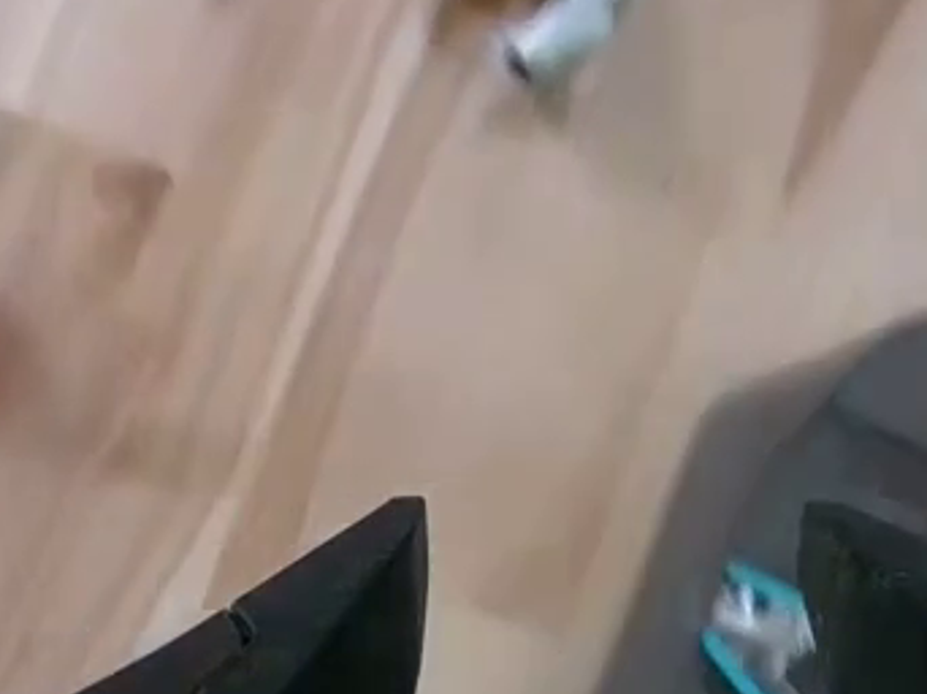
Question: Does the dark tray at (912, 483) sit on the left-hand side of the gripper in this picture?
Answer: nope

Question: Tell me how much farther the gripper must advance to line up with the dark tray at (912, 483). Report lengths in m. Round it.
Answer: about 0.14 m

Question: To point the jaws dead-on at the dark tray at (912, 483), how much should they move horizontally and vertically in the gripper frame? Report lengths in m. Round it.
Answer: right 0.10 m, down 0.06 m

